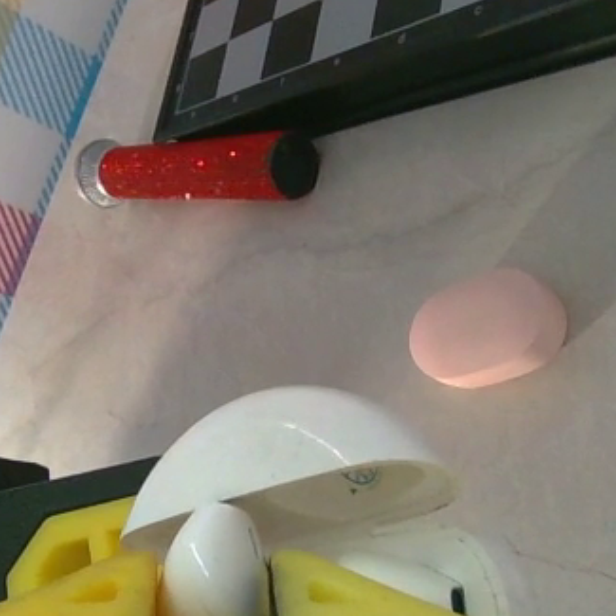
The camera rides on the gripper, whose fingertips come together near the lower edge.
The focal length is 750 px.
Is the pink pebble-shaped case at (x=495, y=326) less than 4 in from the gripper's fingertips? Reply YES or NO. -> NO
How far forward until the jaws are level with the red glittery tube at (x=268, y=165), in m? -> 0.328
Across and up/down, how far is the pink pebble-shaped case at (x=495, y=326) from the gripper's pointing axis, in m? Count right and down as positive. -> [0.110, 0.058]
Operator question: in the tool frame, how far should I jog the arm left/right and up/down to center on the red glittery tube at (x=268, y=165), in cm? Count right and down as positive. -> [3.3, 3.5]
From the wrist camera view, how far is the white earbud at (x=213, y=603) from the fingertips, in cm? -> 1.7
